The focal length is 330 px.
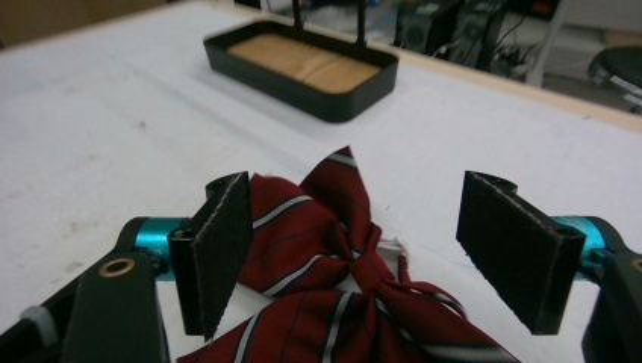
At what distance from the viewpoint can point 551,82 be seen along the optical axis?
165.0 centimetres

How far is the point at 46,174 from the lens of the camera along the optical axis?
246 millimetres

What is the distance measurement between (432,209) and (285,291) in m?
0.106

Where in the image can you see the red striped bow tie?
(333, 279)

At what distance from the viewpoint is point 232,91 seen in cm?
32.9

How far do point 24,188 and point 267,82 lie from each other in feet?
0.668

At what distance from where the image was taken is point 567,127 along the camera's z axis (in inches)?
10.46

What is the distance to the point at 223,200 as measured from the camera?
7.7 cm

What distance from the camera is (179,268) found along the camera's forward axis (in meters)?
0.062

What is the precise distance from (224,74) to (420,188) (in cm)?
24.5

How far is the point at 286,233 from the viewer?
169mm

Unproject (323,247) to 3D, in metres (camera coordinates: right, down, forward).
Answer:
(0.001, 0.034, 0.168)

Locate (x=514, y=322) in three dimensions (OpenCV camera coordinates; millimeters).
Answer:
(92, 67, 155)

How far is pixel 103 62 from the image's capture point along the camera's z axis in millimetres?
396

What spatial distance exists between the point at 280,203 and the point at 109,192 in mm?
137

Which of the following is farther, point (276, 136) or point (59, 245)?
point (276, 136)

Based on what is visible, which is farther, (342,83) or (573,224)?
(342,83)

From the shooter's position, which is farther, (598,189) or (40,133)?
(40,133)
